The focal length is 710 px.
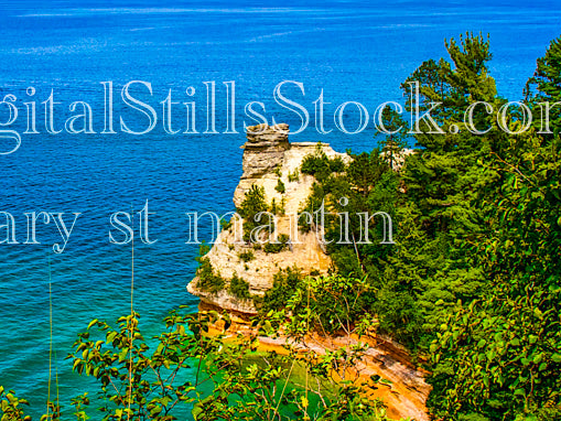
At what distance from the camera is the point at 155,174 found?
51345mm

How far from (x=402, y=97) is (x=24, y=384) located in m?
52.1

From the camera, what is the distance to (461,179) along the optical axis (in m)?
16.1

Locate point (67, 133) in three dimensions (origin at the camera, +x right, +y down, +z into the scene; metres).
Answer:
(-19.43, -6.98, 63.51)

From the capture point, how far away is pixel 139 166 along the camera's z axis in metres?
53.3

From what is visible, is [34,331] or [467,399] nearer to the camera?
[467,399]

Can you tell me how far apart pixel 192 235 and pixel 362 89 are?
4022 cm

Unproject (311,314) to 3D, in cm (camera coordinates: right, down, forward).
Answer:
(29, 103, 723)

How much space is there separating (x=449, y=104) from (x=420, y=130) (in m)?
1.34

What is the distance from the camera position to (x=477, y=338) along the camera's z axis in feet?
28.8

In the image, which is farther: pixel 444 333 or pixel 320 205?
pixel 320 205

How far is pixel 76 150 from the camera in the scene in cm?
5760

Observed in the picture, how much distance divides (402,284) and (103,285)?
15496 mm

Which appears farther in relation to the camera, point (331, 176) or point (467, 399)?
point (331, 176)

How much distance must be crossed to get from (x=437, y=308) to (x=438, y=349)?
223 inches

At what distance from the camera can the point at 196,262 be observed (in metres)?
37.3

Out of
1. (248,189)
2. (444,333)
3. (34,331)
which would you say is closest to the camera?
(444,333)

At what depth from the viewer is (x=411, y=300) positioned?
80.1 ft

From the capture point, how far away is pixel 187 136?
6391cm

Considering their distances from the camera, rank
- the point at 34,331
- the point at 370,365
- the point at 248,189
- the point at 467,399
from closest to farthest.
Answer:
the point at 467,399 < the point at 370,365 < the point at 34,331 < the point at 248,189

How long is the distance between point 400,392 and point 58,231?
81.0ft

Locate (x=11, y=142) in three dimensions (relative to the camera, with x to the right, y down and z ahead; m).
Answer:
(-23.36, -5.86, 60.09)
